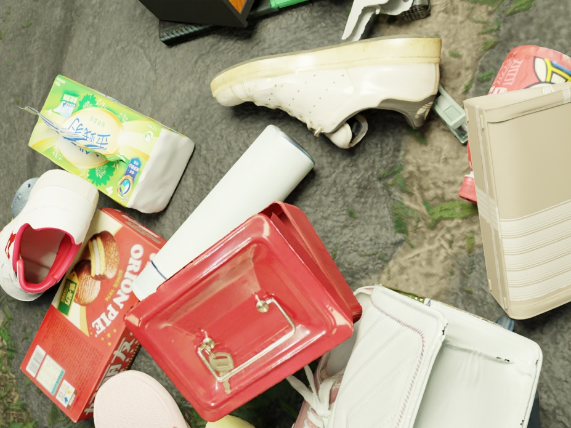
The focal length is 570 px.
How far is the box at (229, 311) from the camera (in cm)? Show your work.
Edge pixels: (159, 367), (330, 254)
Physical size parallel to the image plane ≈ 18.0 cm
Size in the image = √((330 - 159)² + (367 - 254)²) = 205 px
Distance from the camera = focal length × physical size / size in the image = 570 × 18.0 / 205 = 50.0 cm
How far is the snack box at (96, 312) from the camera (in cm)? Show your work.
Edge pixels: (145, 226), (56, 404)
Physical size parallel to the image plane ≈ 24.6 cm
Size in the image = √((145 - 56)² + (404 - 226)²) = 199 px
Distance from the camera = focal length × physical size / size in the image = 570 × 24.6 / 199 = 70.5 cm
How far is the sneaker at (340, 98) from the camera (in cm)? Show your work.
Edge pixels: (210, 92), (441, 53)
Physical size parallel to the image plane ≈ 24.2 cm
Size in the image = √((441 - 210)² + (92 - 53)²) = 234 px
Distance from the camera = focal length × physical size / size in the image = 570 × 24.2 / 234 = 58.9 cm
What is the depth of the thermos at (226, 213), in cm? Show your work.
Edge pixels: (286, 133), (140, 300)
Physical size parallel to the image plane ≈ 23.6 cm
Size in the image = √((286 - 140)² + (300 - 133)²) = 222 px
Distance from the camera = focal length × physical size / size in the image = 570 × 23.6 / 222 = 60.6 cm
